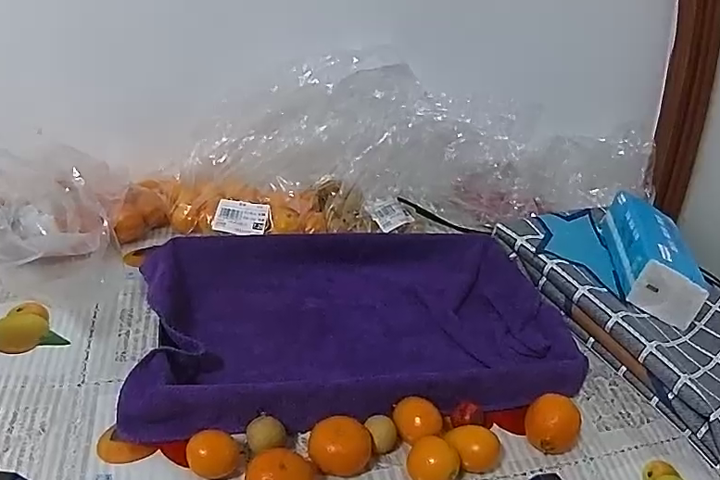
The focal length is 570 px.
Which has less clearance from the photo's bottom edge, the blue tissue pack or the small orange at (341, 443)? The small orange
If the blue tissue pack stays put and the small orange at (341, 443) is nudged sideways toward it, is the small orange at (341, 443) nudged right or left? Right
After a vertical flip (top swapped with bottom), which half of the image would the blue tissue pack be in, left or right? Right
